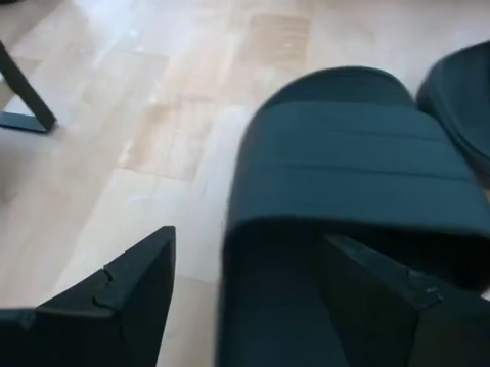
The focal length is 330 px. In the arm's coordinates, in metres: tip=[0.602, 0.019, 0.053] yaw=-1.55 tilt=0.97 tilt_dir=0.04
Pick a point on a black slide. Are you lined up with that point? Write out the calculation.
Black slide: at (479, 94)
Spot straight below the gripper: (245, 277)
Gap right in the picture ≈ 0.133 m
Gap up in the picture ≈ 0.098 m
Picture right, in the arm's axes = (cos(yaw), sin(yaw)) = (cos(-1.55), sin(-1.55)) = (0.021, -1.000)
Picture up, in the arm's axes = (-sin(yaw), cos(yaw)) = (1.000, 0.021)
Move = gap right × picture right + gap up × picture up = 0.133 × (0.021, -1.000) + 0.098 × (1.000, 0.021) = (0.101, -0.131) m
Target = tip + move = (0.602, 0.019) + (0.101, -0.131) = (0.703, -0.112) m
Length of the move = √(0.101² + (-0.131)²) = 0.165 m
Lined up (within 0.02 m)? 0.165 ≥ 0.02, so no
